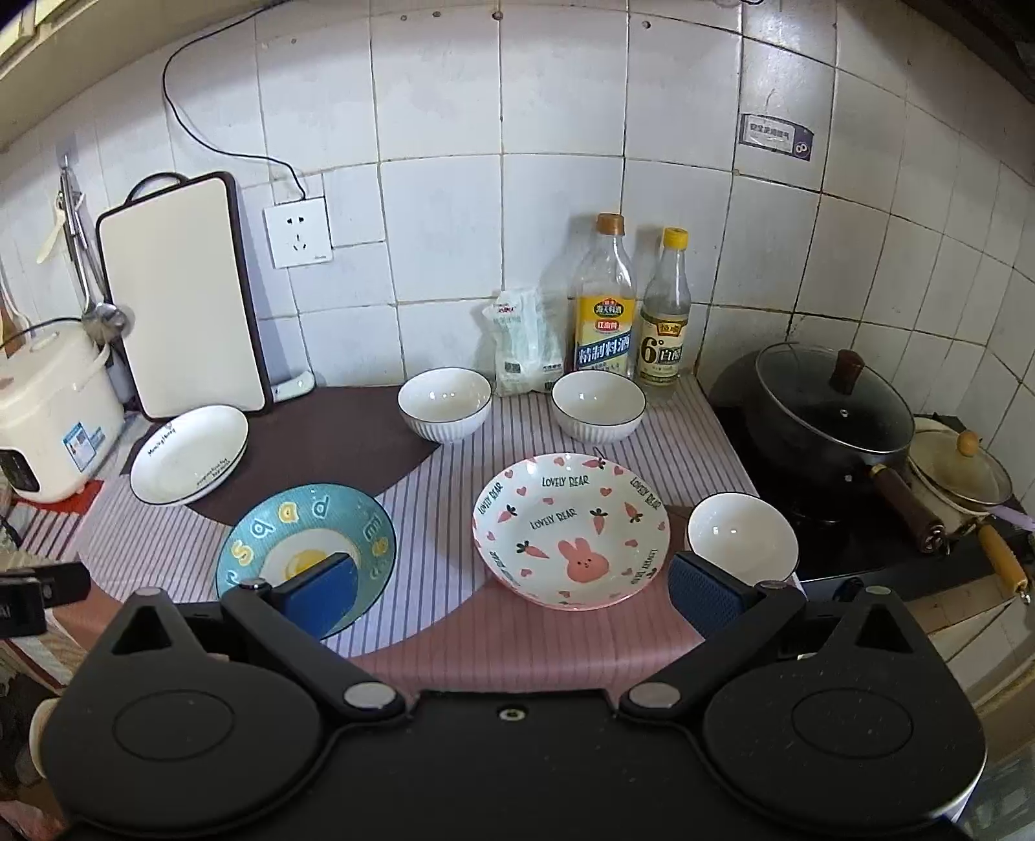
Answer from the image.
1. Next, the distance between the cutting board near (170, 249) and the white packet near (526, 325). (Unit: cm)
I get 52 centimeters.
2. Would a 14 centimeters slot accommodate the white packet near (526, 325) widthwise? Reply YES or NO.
YES
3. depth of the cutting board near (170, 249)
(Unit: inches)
The cutting board near (170, 249) sits about 20 inches away.
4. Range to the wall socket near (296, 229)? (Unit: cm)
Somewhere near 55 centimeters.
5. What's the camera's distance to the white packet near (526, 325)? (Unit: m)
About 0.63 meters.
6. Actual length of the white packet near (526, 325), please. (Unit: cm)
I'd guess 14 centimeters.
